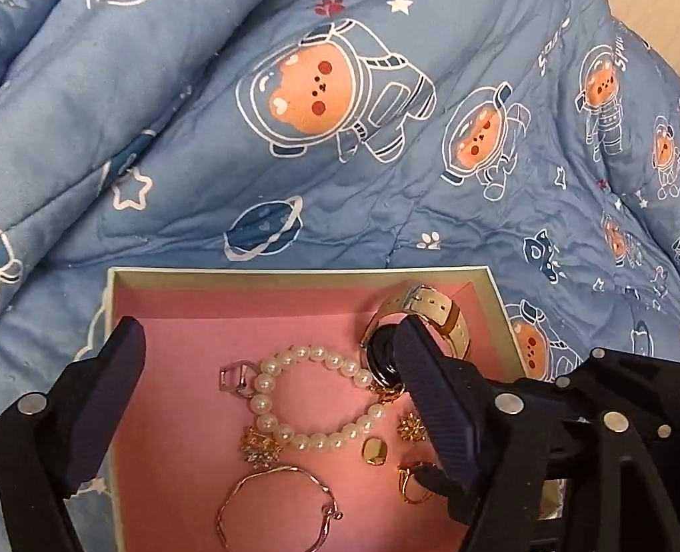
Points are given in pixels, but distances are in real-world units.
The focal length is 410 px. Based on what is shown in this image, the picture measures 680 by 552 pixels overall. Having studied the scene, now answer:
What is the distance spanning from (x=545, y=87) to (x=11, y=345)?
15.97 inches

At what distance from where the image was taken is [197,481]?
0.156 metres

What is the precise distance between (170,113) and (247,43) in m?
0.075

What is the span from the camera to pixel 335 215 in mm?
252

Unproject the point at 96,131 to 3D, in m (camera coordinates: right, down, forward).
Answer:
(-0.094, -0.055, 0.132)

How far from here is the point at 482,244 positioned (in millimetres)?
314

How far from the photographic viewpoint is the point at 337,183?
0.790 feet

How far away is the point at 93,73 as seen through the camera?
121 millimetres

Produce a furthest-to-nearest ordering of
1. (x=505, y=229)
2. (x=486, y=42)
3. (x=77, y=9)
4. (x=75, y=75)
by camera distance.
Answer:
(x=505, y=229) > (x=486, y=42) > (x=77, y=9) > (x=75, y=75)

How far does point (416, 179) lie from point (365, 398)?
14.4cm

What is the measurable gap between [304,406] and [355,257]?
100 mm

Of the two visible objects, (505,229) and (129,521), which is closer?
(129,521)

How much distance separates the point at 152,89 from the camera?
0.142 meters

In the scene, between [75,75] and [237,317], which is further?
[237,317]

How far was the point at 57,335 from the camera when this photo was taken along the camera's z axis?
0.494ft

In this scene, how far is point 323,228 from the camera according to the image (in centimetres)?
25.0

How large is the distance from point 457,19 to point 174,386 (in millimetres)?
240

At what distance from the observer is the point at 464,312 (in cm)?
24.7

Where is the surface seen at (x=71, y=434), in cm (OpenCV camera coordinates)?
(-4.9, 3.3, 6.2)

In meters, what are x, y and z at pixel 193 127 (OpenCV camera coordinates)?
(-0.070, -0.072, 0.179)

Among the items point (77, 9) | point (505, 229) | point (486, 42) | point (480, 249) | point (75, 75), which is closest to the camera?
point (75, 75)

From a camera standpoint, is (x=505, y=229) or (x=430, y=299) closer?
(x=430, y=299)

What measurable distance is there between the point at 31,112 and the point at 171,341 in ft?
0.393
